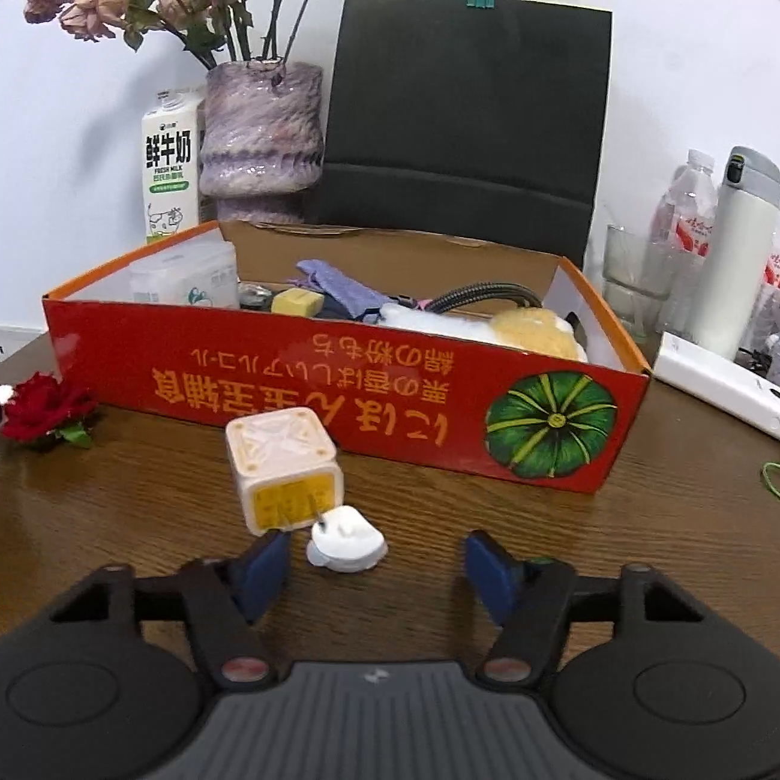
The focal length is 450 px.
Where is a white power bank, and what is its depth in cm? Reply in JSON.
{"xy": [725, 384], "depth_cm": 28.9}
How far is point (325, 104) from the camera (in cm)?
39.2
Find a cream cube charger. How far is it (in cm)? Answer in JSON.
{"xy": [281, 462], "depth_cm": 16.5}
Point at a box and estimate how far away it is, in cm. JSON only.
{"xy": [317, 384], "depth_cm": 19.9}
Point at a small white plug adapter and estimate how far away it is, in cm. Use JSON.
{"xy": [345, 543], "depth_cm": 16.1}
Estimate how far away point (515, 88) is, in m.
0.295
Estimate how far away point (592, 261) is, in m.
0.460
